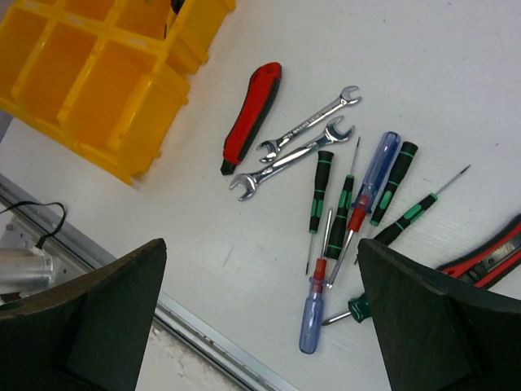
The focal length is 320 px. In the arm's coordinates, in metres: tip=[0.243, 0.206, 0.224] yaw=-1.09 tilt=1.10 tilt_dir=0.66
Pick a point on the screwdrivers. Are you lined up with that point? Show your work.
Screwdrivers: pixel (358, 204)
Going straight down, the gripper lands at: (330, 262)
Gap right in the picture ≈ 0.036 m
Gap up in the picture ≈ 0.060 m
Picture right, in the arm's axes = (cos(yaw), sin(yaw)) = (cos(-1.09), sin(-1.09)) = (0.462, -0.887)
Picture up, in the arm's axes = (-sin(yaw), cos(yaw)) = (0.887, 0.462)
Move = gap right × picture right + gap up × picture up = 0.036 × (0.462, -0.887) + 0.060 × (0.887, 0.462) = (0.070, -0.004) m
New position = tip + move = (0.243, 0.206) + (0.070, -0.004) = (0.313, 0.202) m
Distance to move = √(0.070² + (-0.004)²) = 0.070 m
Lined up (within 0.02 m)? 0.070 ≥ 0.02, so no
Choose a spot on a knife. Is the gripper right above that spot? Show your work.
Knife: pixel (253, 114)
Going straight down, the gripper lands at: (330, 262)
Gap right in the picture ≈ -0.084 m
Gap up in the picture ≈ 0.186 m
Picture right, in the arm's axes = (cos(yaw), sin(yaw)) = (cos(-1.09), sin(-1.09)) = (0.462, -0.887)
Picture up, in the arm's axes = (-sin(yaw), cos(yaw)) = (0.887, 0.462)
Move = gap right × picture right + gap up × picture up = -0.084 × (0.462, -0.887) + 0.186 × (0.887, 0.462) = (0.126, 0.160) m
New position = tip + move = (0.243, 0.206) + (0.126, 0.160) = (0.369, 0.366) m
Distance to move = √(0.126² + 0.160²) = 0.204 m
Lined up (within 0.02 m)? 0.204 ≥ 0.02, so no
